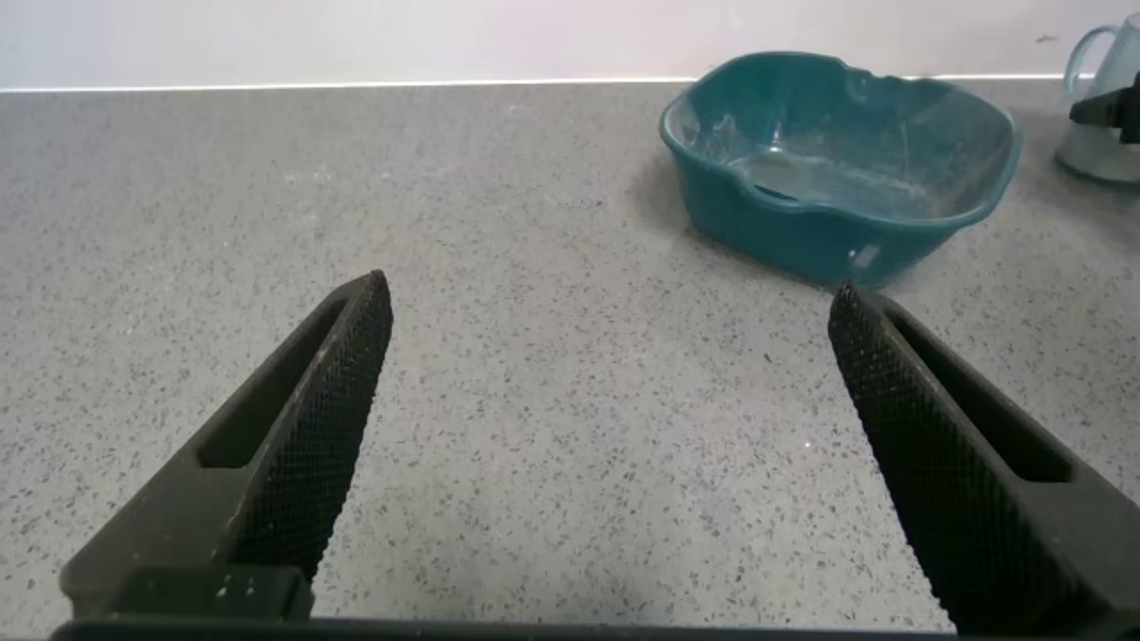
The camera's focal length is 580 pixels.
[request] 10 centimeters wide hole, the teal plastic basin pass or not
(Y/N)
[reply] N
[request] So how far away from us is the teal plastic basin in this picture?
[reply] 46.2 centimeters
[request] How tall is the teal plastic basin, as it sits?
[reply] 7.5 centimeters
